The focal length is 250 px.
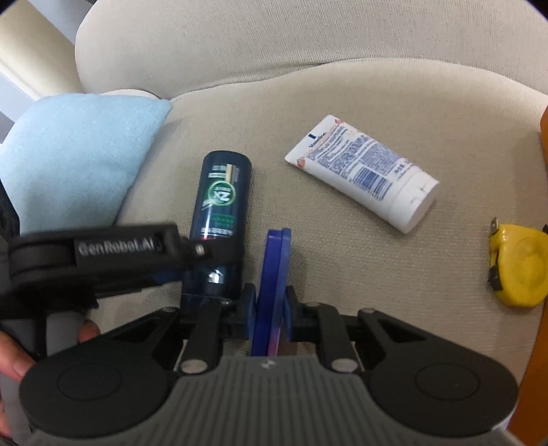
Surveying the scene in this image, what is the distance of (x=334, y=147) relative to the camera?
0.576ft

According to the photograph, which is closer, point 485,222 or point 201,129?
point 485,222

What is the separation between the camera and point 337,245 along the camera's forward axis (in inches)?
6.74

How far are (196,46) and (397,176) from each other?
0.35 meters

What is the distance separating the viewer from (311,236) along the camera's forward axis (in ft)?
0.59

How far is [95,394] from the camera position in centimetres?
3.9

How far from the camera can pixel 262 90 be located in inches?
10.59

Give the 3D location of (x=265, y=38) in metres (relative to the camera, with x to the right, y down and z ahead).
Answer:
(-0.010, -0.255, 0.271)

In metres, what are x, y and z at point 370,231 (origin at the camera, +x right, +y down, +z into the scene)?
(0.066, 0.000, 0.165)

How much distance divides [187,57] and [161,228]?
1.162ft

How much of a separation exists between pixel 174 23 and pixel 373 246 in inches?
16.19

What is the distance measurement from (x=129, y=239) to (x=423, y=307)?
16.4 cm

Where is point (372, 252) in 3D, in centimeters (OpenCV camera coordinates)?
(6.5, 1.4, 16.0)

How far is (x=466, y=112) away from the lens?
162 mm

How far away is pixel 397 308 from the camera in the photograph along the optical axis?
141 mm

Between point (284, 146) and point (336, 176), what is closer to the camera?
point (336, 176)

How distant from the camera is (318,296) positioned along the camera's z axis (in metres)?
0.16

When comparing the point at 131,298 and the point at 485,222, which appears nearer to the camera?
the point at 485,222

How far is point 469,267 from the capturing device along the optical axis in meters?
0.13

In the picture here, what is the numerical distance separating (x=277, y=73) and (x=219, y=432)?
0.36m

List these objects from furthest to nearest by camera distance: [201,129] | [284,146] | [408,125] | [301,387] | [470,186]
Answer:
[201,129] > [284,146] > [408,125] > [470,186] > [301,387]

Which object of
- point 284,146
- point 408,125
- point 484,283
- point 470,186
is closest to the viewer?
point 484,283

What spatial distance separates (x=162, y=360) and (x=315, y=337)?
0.182ft
